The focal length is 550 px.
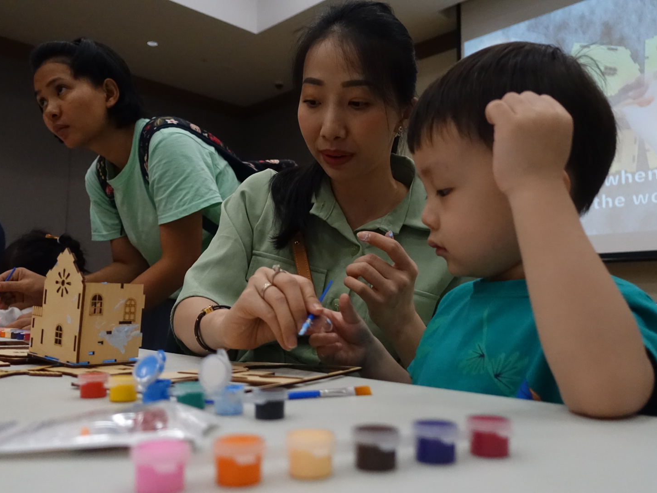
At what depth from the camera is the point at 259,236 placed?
3.43ft

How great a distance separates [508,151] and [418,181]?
1.97 ft

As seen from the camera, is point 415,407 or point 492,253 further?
point 492,253

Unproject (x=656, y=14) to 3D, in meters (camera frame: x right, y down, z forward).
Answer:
(1.51, -1.07, 2.56)

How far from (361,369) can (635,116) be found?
8.07 feet

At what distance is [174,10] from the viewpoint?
11.3 ft

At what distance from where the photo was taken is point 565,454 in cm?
34

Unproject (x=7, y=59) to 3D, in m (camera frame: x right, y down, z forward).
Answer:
(-2.38, -1.38, 4.02)

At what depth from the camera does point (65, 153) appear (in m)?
4.32

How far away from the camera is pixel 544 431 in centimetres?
40

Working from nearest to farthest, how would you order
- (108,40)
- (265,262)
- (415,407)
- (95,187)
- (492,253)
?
1. (415,407)
2. (492,253)
3. (265,262)
4. (95,187)
5. (108,40)

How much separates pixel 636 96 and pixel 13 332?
8.95 feet

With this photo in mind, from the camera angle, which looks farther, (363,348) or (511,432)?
(363,348)

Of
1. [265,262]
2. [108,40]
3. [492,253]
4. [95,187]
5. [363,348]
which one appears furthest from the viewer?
[108,40]

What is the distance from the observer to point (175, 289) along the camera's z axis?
1.35 meters

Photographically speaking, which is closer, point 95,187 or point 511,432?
point 511,432

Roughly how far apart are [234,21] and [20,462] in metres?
3.70

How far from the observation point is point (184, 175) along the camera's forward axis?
4.29 feet

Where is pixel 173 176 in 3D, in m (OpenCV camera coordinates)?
(-0.37, -0.17, 1.31)

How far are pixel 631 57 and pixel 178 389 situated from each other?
2.89 metres

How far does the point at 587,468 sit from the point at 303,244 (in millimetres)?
739

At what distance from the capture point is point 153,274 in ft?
4.16

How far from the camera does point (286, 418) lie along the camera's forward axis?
0.44 metres
